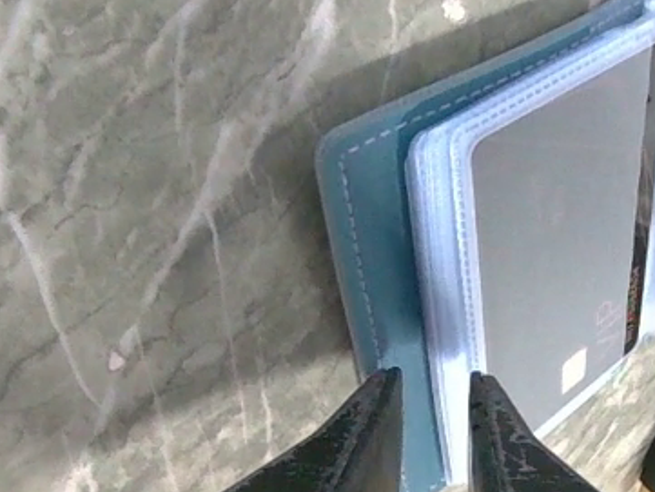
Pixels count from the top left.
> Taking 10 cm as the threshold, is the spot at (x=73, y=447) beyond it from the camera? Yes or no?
Yes
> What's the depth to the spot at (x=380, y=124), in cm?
Estimated at 12.9 cm.
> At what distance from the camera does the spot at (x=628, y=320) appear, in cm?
18.4 cm.
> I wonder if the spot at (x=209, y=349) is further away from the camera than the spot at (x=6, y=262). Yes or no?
Yes
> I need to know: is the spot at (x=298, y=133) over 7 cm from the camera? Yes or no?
Yes
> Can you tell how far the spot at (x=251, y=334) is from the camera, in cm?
It's roughly 14.2 cm from the lens.
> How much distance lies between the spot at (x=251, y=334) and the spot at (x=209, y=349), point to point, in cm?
Approximately 0.8 cm.
